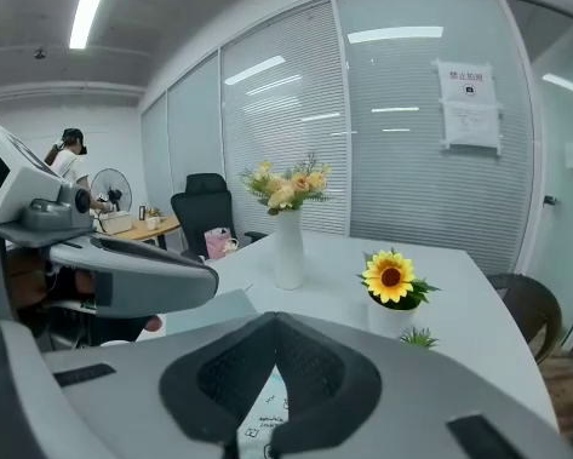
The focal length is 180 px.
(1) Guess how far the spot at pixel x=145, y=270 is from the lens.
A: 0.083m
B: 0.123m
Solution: A
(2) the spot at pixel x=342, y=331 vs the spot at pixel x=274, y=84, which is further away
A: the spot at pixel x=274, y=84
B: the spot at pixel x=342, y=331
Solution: A
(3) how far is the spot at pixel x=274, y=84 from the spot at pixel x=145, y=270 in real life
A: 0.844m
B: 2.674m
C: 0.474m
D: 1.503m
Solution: D
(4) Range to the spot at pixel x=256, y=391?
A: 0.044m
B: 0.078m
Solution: B
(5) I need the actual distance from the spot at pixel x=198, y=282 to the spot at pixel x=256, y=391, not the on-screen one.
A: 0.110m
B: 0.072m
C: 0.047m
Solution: B
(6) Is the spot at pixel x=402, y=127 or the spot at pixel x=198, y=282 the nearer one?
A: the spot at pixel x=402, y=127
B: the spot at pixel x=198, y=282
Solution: B
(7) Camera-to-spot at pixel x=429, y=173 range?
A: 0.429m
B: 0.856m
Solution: B
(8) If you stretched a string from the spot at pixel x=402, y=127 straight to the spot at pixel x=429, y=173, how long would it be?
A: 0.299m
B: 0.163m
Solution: A
